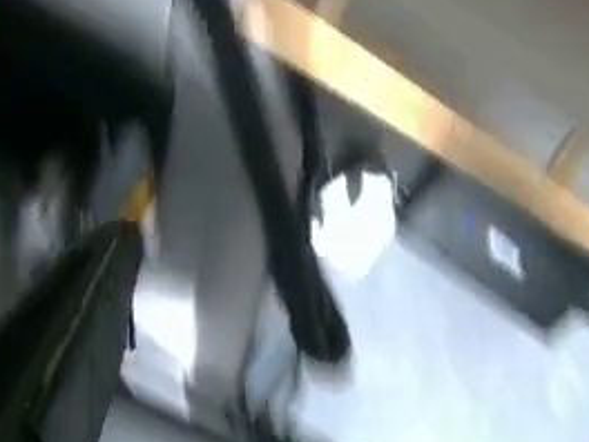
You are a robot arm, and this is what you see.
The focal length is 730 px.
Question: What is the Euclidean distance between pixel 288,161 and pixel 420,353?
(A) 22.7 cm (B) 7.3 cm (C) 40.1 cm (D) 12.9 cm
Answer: C

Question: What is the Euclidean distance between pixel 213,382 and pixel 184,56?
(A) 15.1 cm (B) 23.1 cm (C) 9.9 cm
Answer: B

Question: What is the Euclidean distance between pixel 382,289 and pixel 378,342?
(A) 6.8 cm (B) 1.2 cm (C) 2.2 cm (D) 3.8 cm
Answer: A

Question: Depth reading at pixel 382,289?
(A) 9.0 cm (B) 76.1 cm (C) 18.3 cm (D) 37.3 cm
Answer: B

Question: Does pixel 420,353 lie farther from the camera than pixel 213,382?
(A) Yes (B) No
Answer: A

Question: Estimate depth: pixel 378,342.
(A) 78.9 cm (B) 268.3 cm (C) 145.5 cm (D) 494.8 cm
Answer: A

